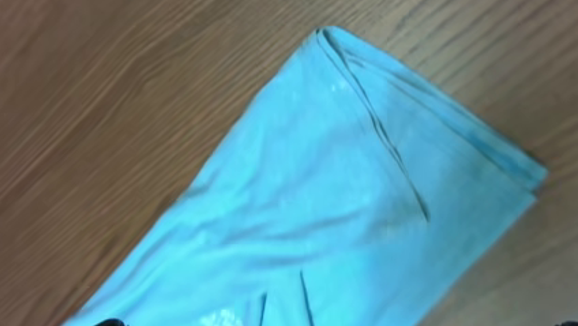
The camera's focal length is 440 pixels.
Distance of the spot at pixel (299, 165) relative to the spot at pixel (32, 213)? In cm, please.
26.7
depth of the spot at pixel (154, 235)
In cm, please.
39.0
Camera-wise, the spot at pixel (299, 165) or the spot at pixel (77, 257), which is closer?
spot at pixel (299, 165)
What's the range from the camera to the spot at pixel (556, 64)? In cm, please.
26.7
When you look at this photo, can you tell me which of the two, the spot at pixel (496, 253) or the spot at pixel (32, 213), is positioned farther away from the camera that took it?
spot at pixel (32, 213)
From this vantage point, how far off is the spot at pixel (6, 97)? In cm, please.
42.5
